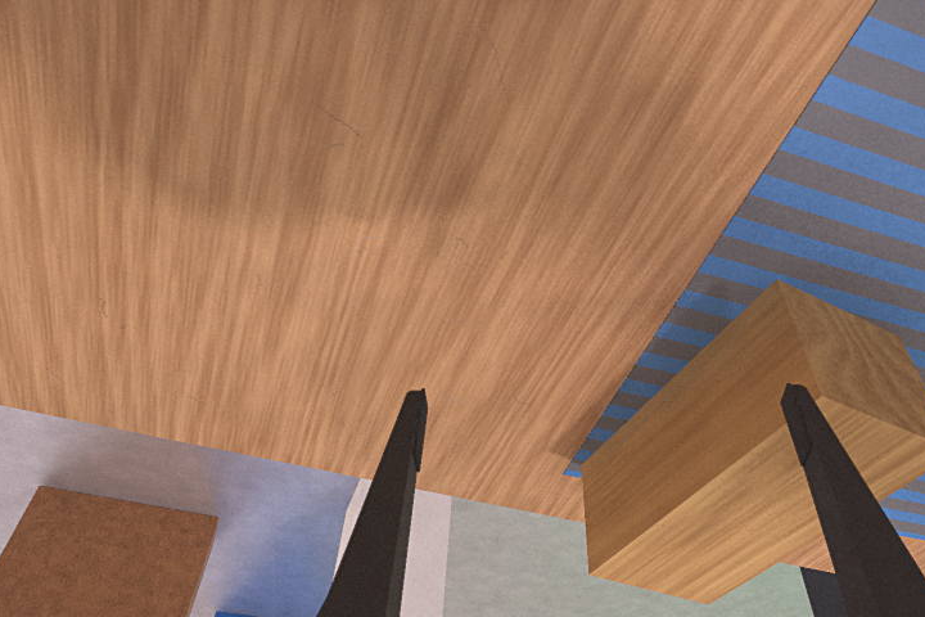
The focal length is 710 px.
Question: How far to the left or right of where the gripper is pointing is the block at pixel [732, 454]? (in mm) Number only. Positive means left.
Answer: -37

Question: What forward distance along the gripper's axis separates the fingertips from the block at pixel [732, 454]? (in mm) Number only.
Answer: 11

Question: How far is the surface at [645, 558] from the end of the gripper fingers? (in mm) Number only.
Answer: 92

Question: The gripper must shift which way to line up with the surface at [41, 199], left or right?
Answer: left

